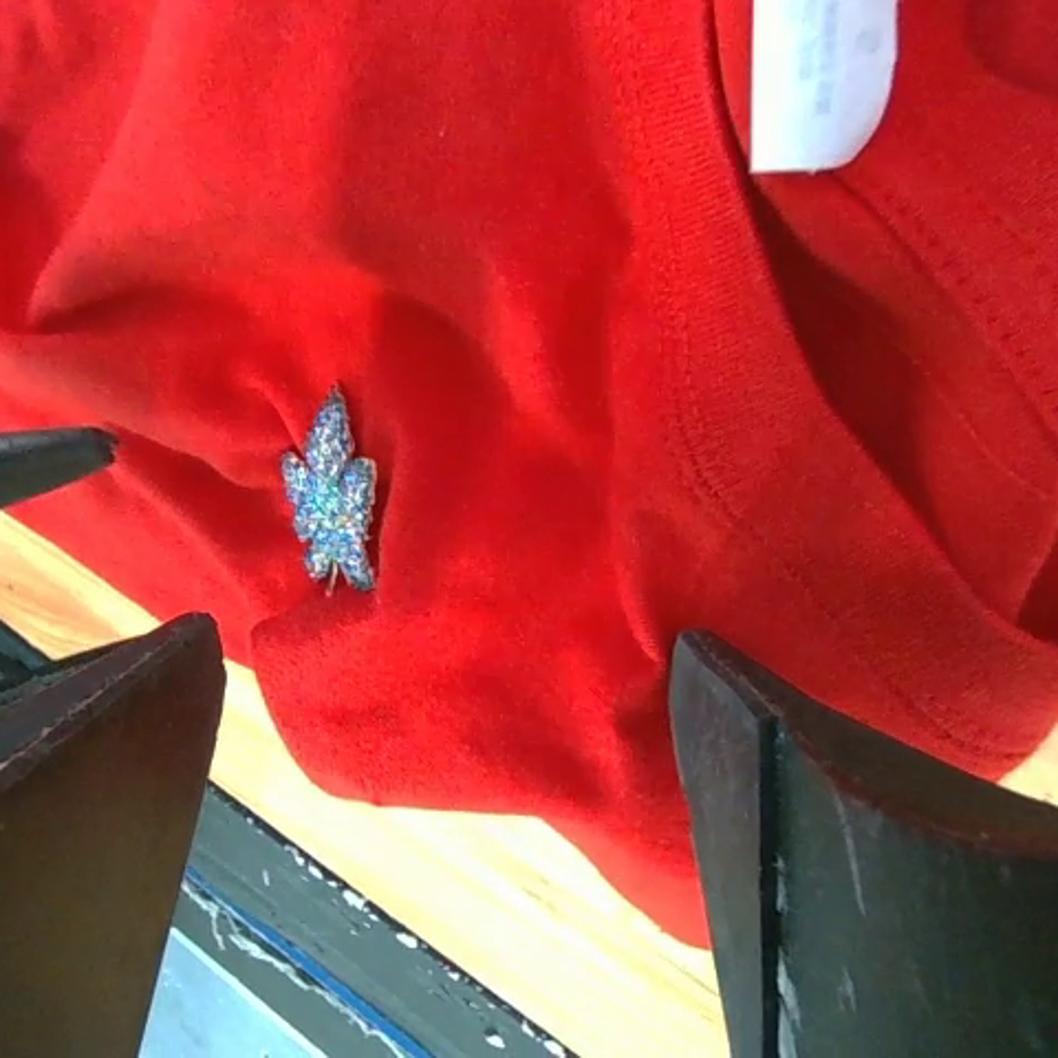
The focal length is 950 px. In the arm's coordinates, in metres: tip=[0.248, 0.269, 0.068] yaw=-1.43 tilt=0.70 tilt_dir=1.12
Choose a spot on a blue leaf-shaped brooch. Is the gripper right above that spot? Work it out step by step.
Blue leaf-shaped brooch: pixel (329, 479)
Going straight down, the gripper lands at: (498, 593)
Error right in the picture ≈ -0.042 m
Error up in the picture ≈ 0.008 m
Picture right, in the arm's axes = (cos(yaw), sin(yaw)) = (cos(-1.43), sin(-1.43)) = (0.140, -0.990)
Picture up, in the arm's axes = (-sin(yaw), cos(yaw)) = (0.990, 0.140)
Move = error right × picture right + error up × picture up = -0.042 × (0.140, -0.990) + 0.008 × (0.990, 0.140) = (0.002, 0.043) m
New position = tip + move = (0.248, 0.269) + (0.002, 0.043) = (0.250, 0.312) m
Distance to move = √(0.002² + 0.043²) = 0.043 m
Lined up (within 0.02 m)? 0.043 ≥ 0.02, so no
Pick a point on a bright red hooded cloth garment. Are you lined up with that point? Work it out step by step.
Bright red hooded cloth garment: pixel (732, 391)
Going straight down, the gripper lands at: (498, 593)
Error right in the picture ≈ 0.033 m
Error up in the picture ≈ 0.042 m
Picture right, in the arm's axes = (cos(yaw), sin(yaw)) = (cos(-1.43), sin(-1.43)) = (0.140, -0.990)
Picture up, in the arm's axes = (-sin(yaw), cos(yaw)) = (0.990, 0.140)
Move = error right × picture right + error up × picture up = 0.033 × (0.140, -0.990) + 0.042 × (0.990, 0.140) = (0.046, -0.027) m
New position = tip + move = (0.248, 0.269) + (0.046, -0.027) = (0.294, 0.242) m
Distance to move = √(0.046² + (-0.027)²) = 0.053 m
Lined up (within 0.02 m)? 0.053 ≥ 0.02, so no
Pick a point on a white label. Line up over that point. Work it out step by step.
White label: pixel (823, 54)
Going straight down, the gripper lands at: (498, 593)
Error right in the picture ≈ 0.040 m
Error up in the picture ≈ 0.083 m
Picture right, in the arm's axes = (cos(yaw), sin(yaw)) = (cos(-1.43), sin(-1.43)) = (0.140, -0.990)
Picture up, in the arm's axes = (-sin(yaw), cos(yaw)) = (0.990, 0.140)
Move = error right × picture right + error up × picture up = 0.040 × (0.140, -0.990) + 0.083 × (0.990, 0.140) = (0.088, -0.028) m
New position = tip + move = (0.248, 0.269) + (0.088, -0.028) = (0.336, 0.241) m
Distance to move = √(0.088² + (-0.028)²) = 0.092 m
Lined up to begin with (within 0.02 m)? 0.092 ≥ 0.02, so no
